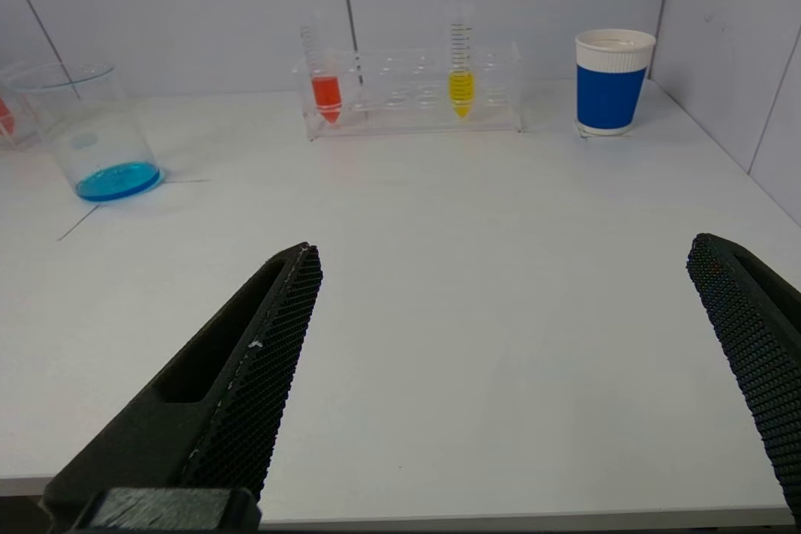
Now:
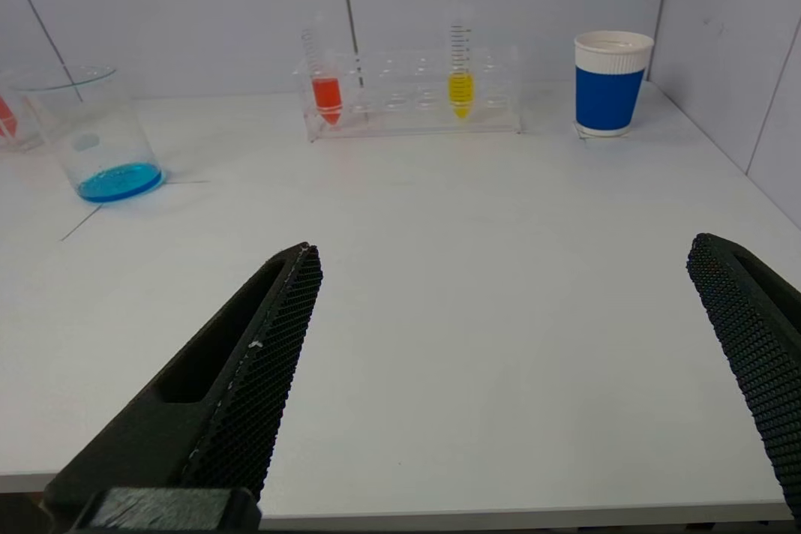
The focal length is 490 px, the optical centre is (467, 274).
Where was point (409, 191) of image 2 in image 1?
[409, 190]
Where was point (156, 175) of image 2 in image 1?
[154, 174]
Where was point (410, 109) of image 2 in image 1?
[410, 107]
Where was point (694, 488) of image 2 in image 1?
[696, 491]
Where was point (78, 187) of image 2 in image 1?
[75, 186]
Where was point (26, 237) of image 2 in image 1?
[24, 236]
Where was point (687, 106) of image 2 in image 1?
[688, 105]
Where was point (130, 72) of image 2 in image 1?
[128, 70]
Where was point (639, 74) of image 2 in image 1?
[641, 73]
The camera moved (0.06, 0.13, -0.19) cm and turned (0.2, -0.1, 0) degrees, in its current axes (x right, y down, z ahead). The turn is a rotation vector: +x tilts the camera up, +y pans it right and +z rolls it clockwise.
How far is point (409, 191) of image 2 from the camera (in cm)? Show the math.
Same point in image 1: (409, 190)
Lens distortion: small
Corrected for the turn = (409, 190) rotated by (-0.2, 0.1, 0) degrees = (410, 192)
Disparity in x = 410 − 409 = 1 px, too small to triangulate
Depth by eye ≈ 44.0 cm
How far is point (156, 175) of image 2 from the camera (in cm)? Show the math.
Same point in image 1: (154, 174)
Lens distortion: small
Corrected for the turn = (154, 174) rotated by (-0.2, 0.1, 0) degrees = (155, 176)
Disparity in x = 155 − 156 = -1 px, too small to triangulate
Depth by eye ≈ 46.8 cm
